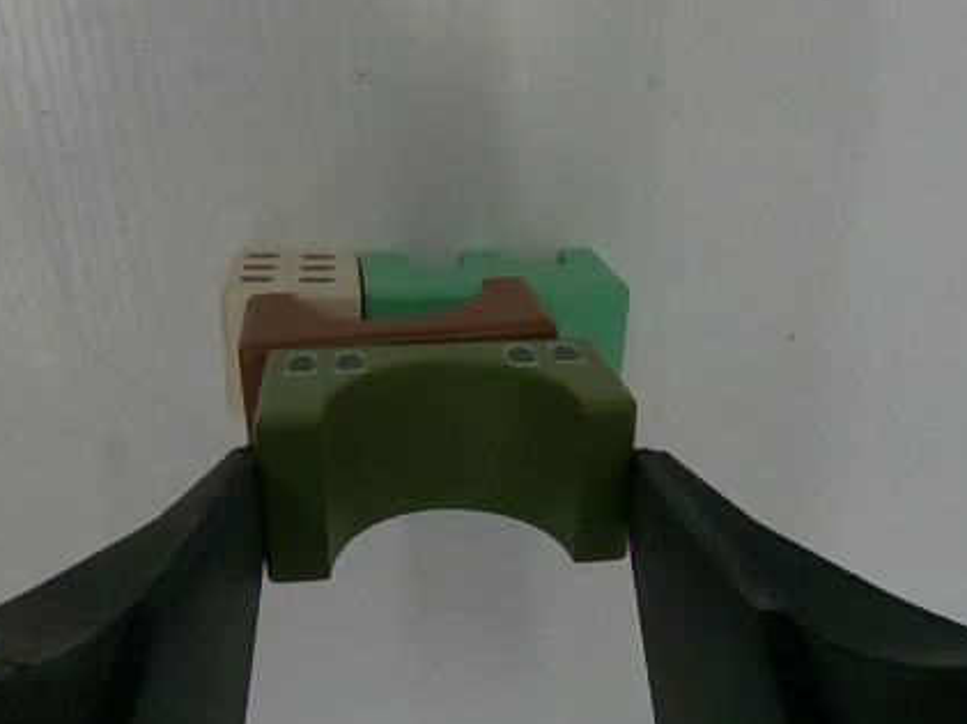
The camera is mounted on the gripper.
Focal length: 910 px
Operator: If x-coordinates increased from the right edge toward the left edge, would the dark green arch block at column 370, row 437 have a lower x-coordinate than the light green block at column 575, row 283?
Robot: No.
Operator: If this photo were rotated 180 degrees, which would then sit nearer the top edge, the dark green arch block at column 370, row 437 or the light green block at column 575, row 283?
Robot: The dark green arch block.
